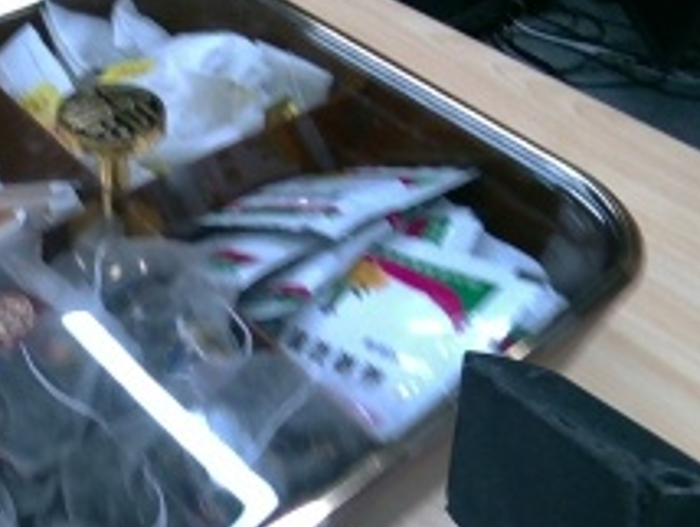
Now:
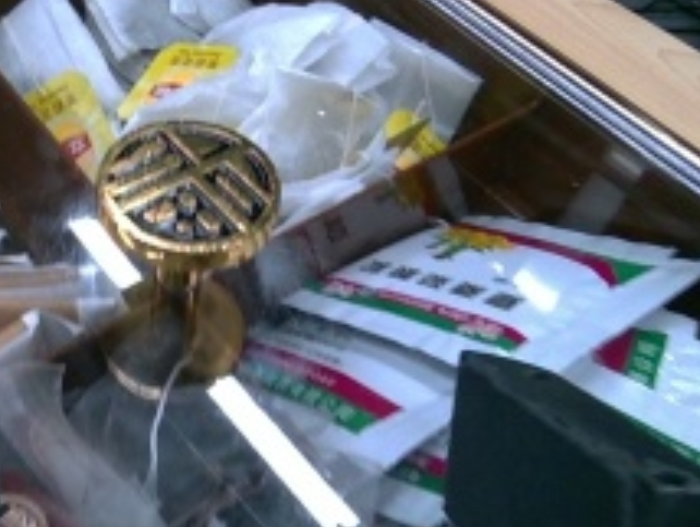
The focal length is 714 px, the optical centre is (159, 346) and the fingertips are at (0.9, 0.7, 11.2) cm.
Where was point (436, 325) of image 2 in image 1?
[292, 216]
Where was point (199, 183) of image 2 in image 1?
[119, 113]
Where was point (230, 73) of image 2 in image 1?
[151, 73]
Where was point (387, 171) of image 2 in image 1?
[260, 130]
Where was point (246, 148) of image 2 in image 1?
[148, 94]
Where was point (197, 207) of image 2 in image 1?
[117, 125]
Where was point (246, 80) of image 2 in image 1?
[162, 78]
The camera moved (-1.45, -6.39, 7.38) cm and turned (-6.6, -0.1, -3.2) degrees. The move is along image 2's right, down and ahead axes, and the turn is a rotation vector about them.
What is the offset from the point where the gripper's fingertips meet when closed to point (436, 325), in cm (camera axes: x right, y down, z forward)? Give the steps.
Same point in image 1: (292, 216)
Lens distortion: small
With the camera's turn undone = (292, 216) rotated by (6.6, 0.1, 3.2) degrees = (307, 137)
Disparity in y = 137 - 325 = -188 px
Pixels from centre = 137 - 346 = -209 px
Depth = (focal length · move down - pixels from centre · move ahead) / disparity = (714 · (-6.39) - (-209) · 7.38) / (-188) = (-4562.46 - (-1542.42)) / (-188) = -3020.04 / (-188) = 16.1 cm
Right of the camera = (x - centre x) · depth / focal length = (436 - 159) · 16.1 / 714 = 6.2 cm
Down from the camera = (y - centre y) · depth / focal length = (325 - 346) · 16.1 / 714 = -0.5 cm
From the fingertips = (right, down, depth) - fingertips = (6.2, -0.5, 16.1) - (0.9, 0.7, 11.2) = (5.3, -1.2, 4.9) cm
Would the fingertips close on that exact spot? no
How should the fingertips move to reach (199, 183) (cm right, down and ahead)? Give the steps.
Same point in image 1: (119, 113)
Lens distortion: small
With the camera's turn undone = (119, 113) rotated by (6.6, 0.1, 3.2) degrees = (134, 16)
Disparity in y = 16 - 183 = -167 px
Pixels from centre = 16 - 346 = -330 px
Depth = (focal length · move down - pixels from centre · move ahead) / disparity = (714 · (-6.39) - (-330) · 7.38) / (-167) = (-4562.46 - (-2435.4)) / (-167) = -2127.06 / (-167) = 12.7 cm
Right of the camera = (x - centre x) · depth / focal length = (199 - 159) · 12.7 / 714 = 0.7 cm
Down from the camera = (y - centre y) · depth / focal length = (183 - 346) · 12.7 / 714 = -2.9 cm
From the fingertips = (right, down, depth) - fingertips = (0.7, -2.9, 12.7) - (0.9, 0.7, 11.2) = (-0.2, -3.6, 1.5) cm
Would the fingertips close on that exact spot? no
